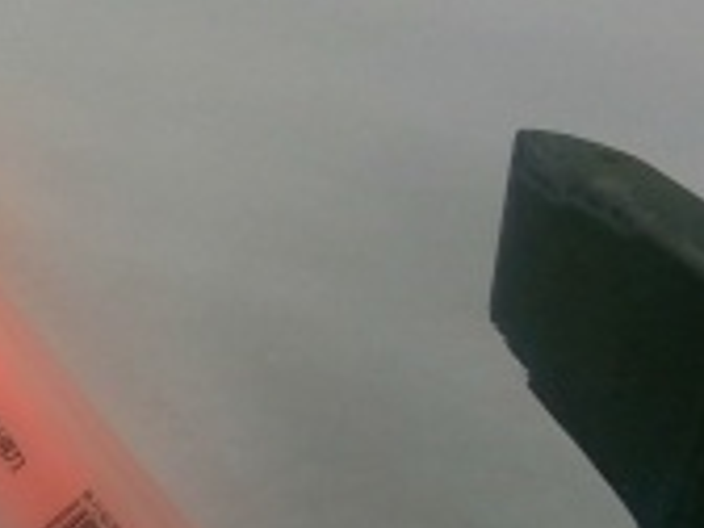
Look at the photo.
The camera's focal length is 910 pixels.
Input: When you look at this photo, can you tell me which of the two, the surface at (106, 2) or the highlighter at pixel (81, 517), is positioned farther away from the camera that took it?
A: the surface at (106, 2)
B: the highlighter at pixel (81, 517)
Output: A
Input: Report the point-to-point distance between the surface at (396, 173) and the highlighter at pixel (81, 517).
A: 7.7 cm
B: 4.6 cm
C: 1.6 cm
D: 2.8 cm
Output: A
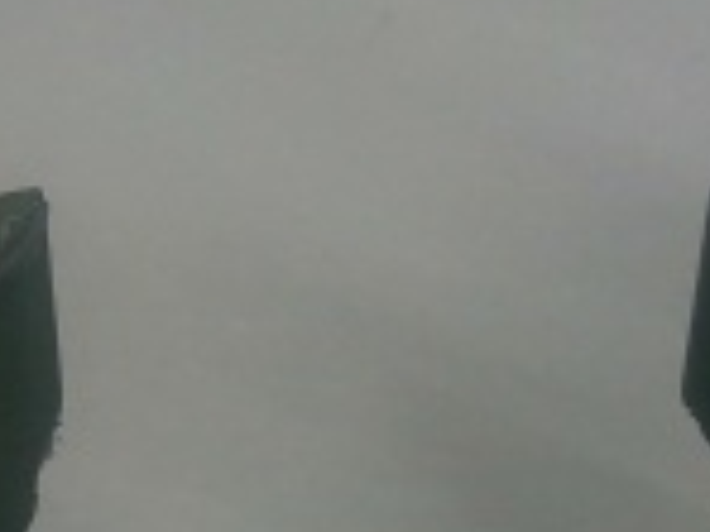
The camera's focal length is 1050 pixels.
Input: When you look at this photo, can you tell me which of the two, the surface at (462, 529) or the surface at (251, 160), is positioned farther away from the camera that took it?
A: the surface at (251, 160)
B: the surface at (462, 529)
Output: A
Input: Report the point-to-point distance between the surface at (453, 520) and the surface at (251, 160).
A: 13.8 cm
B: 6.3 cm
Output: B
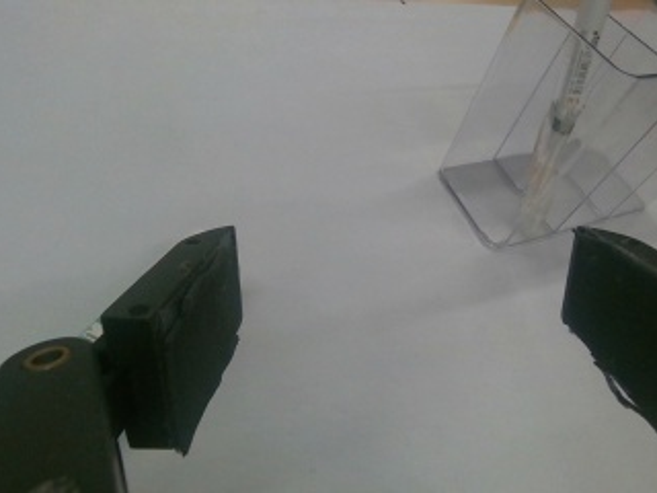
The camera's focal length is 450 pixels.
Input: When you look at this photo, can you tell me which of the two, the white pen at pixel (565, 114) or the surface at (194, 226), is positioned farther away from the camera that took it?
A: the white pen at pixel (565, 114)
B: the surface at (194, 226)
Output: B
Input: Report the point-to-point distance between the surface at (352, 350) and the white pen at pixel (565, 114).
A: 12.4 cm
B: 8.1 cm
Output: A
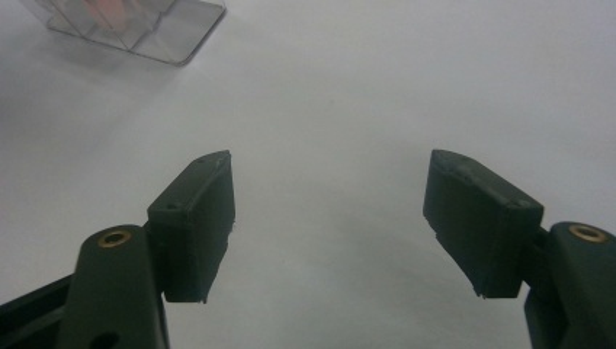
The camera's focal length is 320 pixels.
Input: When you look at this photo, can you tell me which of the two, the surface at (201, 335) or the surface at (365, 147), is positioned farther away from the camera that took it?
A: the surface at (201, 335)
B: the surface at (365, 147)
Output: B
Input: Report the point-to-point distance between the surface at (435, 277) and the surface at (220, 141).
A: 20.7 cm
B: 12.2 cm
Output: B
